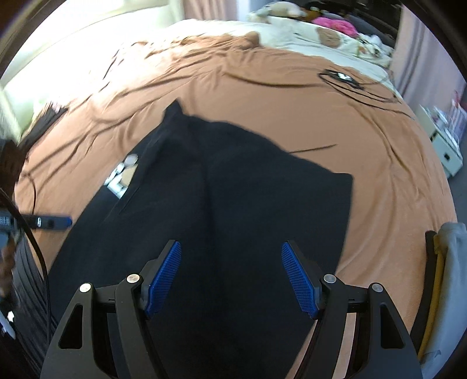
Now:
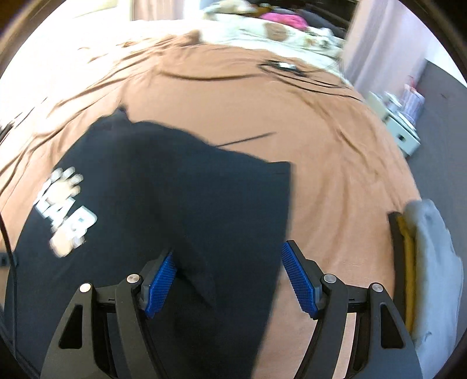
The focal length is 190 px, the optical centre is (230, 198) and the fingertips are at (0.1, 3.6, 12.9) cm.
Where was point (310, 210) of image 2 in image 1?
[362, 222]
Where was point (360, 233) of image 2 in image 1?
[400, 248]
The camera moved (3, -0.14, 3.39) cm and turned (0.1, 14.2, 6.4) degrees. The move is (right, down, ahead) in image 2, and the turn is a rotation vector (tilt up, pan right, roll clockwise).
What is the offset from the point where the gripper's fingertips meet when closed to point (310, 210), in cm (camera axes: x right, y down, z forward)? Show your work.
Match in image 1: (362, 222)
Lens distortion: too large to triangulate
Depth by eye ~ 27.1 cm
Right of the camera ~ 12.2 cm
Down from the camera ~ 1.9 cm
From the fingertips = (right, down, depth) - fingertips = (12.2, 1.9, 27.1) - (0.1, 3.6, 12.9) = (12.1, -1.7, 14.2) cm
Between the fingers? no
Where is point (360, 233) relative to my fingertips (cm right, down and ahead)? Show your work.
Match in image 1: (400, 248)
Lens distortion: too large to triangulate
Depth by eye ~ 26.1 cm
Right of the camera ~ 21.8 cm
Down from the camera ~ 6.0 cm
From the fingertips = (right, down, depth) - fingertips = (21.8, 6.0, 26.1) - (0.1, 3.6, 12.9) = (21.7, 2.4, 13.2) cm
Between the fingers? no
